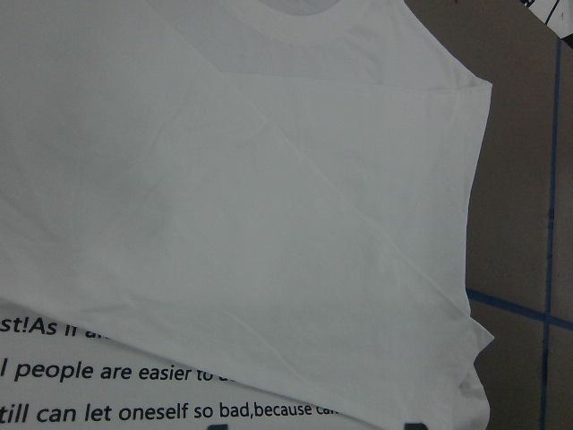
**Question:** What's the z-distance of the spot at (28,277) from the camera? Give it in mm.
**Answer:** Somewhere near 229 millimeters.

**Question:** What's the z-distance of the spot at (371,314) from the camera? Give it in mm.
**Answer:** Somewhere near 350 millimeters.

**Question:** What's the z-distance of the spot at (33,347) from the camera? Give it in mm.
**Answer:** Somewhere near 227 millimeters.

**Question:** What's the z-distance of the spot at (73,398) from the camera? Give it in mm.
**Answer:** Somewhere near 233 millimeters.

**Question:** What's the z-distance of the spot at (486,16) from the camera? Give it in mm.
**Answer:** Somewhere near 506 millimeters.

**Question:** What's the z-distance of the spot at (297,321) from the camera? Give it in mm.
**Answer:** Somewhere near 313 millimeters.

